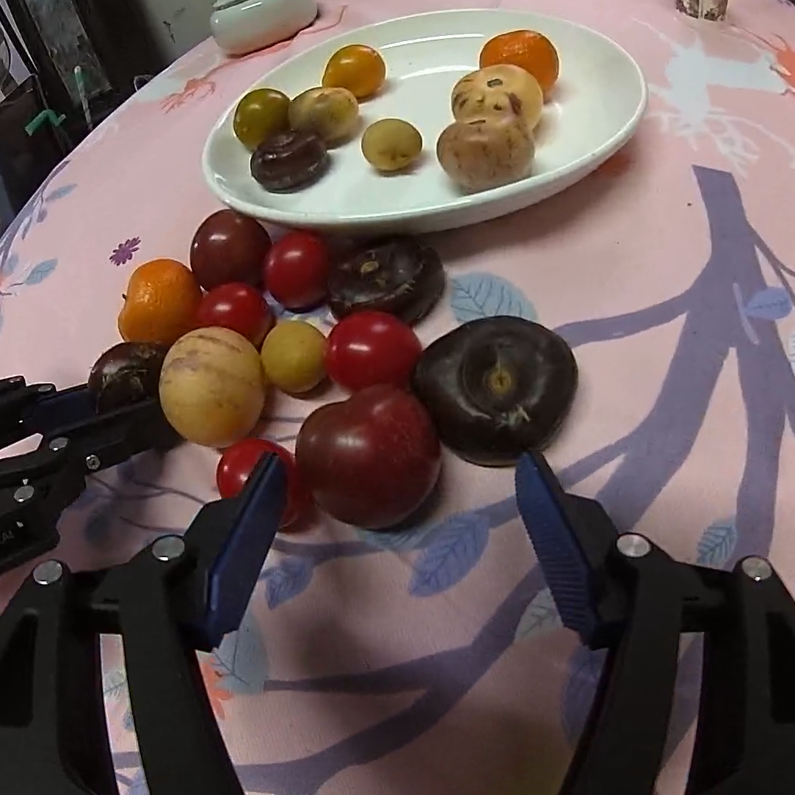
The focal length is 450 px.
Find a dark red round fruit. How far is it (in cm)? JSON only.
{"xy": [369, 456], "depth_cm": 11.0}
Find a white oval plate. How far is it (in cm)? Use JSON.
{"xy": [630, 107], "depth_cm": 17.4}
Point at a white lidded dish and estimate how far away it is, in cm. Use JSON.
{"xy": [263, 8], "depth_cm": 40.2}
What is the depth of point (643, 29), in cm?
28.1
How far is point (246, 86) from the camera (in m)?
0.360
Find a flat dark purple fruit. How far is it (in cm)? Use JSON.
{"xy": [498, 386], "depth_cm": 12.6}
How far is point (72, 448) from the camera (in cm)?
11.7
